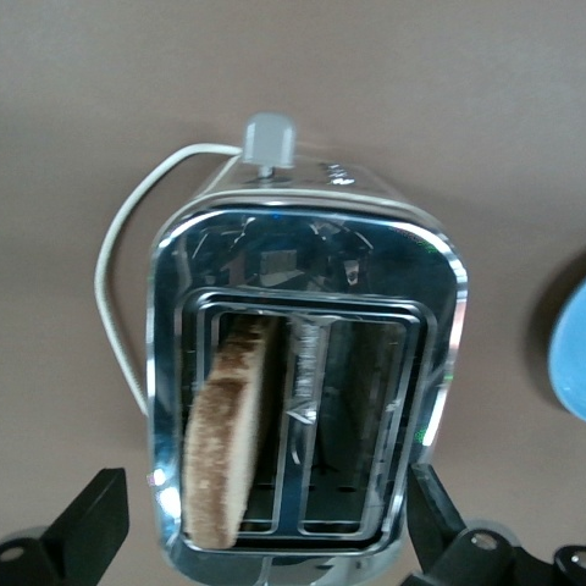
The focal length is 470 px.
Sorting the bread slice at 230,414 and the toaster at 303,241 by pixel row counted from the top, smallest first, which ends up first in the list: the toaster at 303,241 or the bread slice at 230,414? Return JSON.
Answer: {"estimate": "the toaster"}
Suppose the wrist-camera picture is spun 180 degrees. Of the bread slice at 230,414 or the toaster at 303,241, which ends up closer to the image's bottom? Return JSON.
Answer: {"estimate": "the toaster"}
